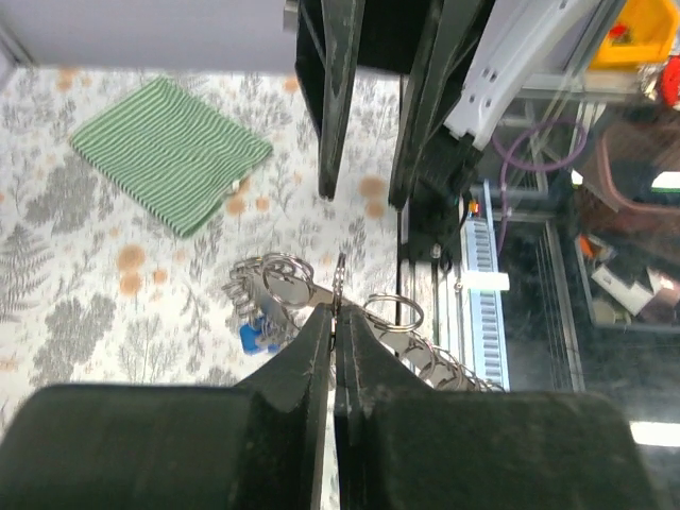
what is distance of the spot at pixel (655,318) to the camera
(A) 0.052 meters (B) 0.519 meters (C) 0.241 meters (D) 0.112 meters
(B)
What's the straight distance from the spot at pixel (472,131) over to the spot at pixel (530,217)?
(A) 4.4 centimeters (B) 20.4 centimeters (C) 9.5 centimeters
(B)
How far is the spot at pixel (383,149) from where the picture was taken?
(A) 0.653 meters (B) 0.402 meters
(A)
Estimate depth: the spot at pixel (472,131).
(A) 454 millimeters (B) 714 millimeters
(A)
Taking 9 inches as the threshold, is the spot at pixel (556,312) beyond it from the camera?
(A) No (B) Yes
(B)
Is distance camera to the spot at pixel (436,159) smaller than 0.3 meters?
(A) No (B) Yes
(A)
